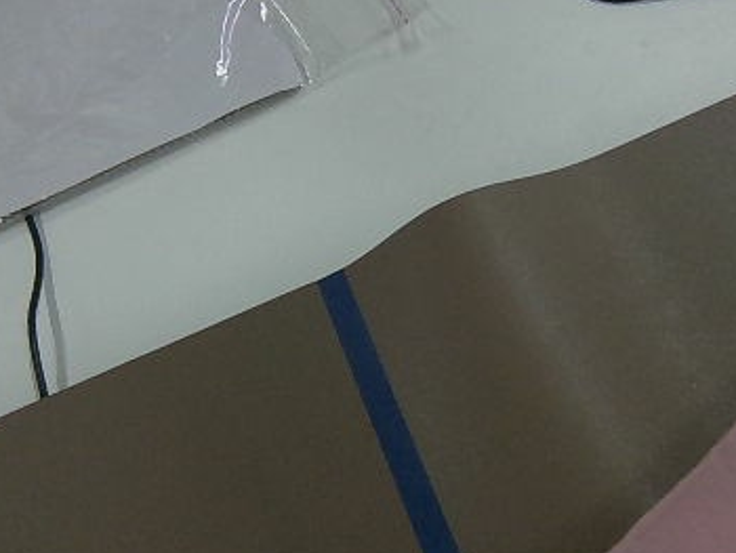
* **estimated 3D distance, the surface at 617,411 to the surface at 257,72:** 329 millimetres.
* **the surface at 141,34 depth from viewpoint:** 576 millimetres.
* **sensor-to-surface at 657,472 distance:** 273 millimetres.
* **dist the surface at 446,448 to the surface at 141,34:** 373 millimetres.
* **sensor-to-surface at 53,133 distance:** 554 millimetres.
